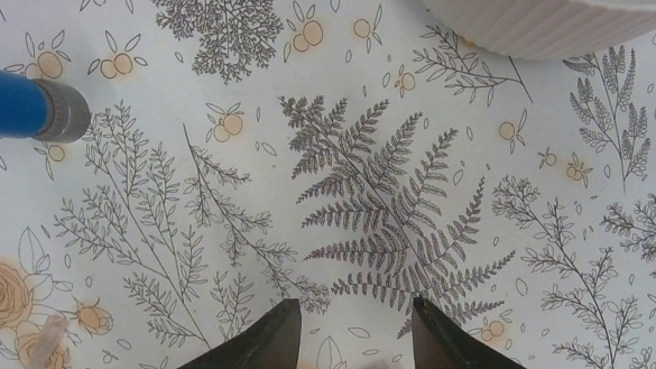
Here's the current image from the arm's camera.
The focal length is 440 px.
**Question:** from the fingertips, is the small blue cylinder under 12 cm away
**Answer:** nope

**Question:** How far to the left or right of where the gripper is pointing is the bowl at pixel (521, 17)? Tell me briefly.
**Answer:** 5.6 cm to the right.

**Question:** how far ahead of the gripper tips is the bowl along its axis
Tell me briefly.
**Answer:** About 7.4 cm.

